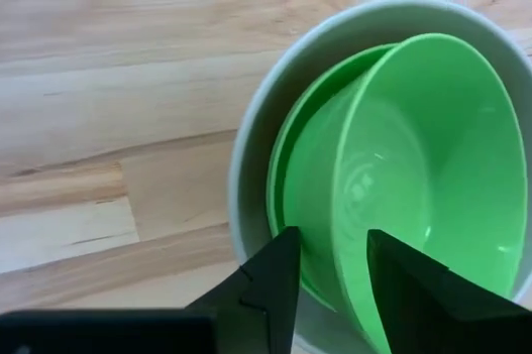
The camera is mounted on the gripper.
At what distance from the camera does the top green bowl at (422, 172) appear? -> 16.3 cm.
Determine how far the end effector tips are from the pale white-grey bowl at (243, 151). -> 4.4 cm.
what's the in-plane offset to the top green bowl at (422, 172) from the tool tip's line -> Right: 4.9 cm and up: 0.6 cm.
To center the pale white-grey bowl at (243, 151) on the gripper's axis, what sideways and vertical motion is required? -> Left: 3.1 cm and up: 2.8 cm.
